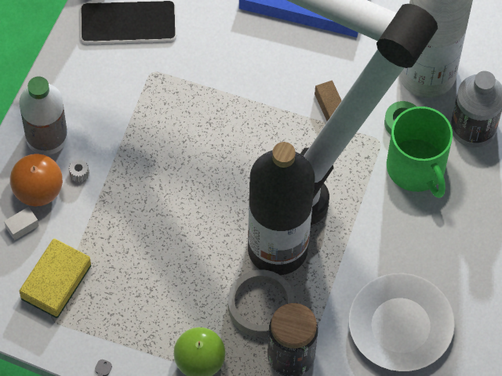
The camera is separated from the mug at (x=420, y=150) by 10.0 ft.
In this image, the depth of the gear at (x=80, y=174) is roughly 9.8 ft.
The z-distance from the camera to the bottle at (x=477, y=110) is 9.7 ft.
